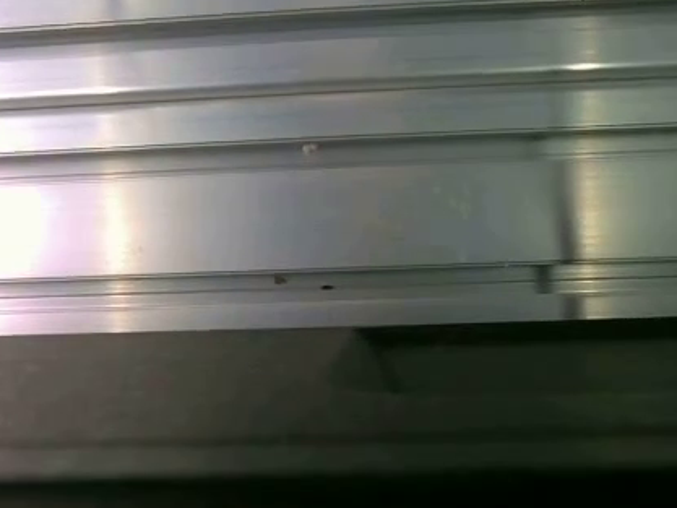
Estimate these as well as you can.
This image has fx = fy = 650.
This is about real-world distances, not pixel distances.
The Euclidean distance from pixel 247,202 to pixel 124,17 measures 69 millimeters.
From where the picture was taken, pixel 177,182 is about 214 millimeters away.
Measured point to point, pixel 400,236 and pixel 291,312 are 45 millimeters apart.
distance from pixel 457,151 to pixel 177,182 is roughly 92 millimeters
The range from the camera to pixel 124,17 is 202 millimeters.
